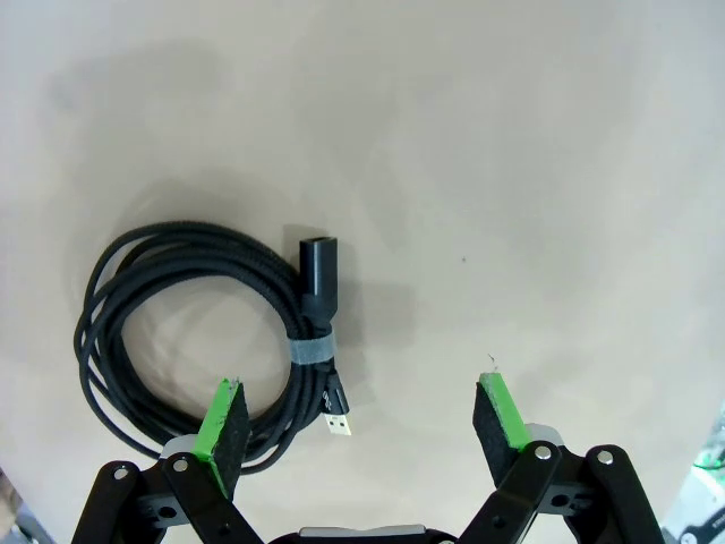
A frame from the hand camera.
Need the farther of pixel (387, 388) and the grey strap seen at (312, 350) from the camera. Format: JSON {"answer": "pixel (387, 388)"}
Need the farther of pixel (225, 91) and pixel (459, 406) from the camera. Format: JSON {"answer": "pixel (459, 406)"}
Need the farther of pixel (590, 67) and pixel (126, 368) from the camera. Format: JSON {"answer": "pixel (126, 368)"}
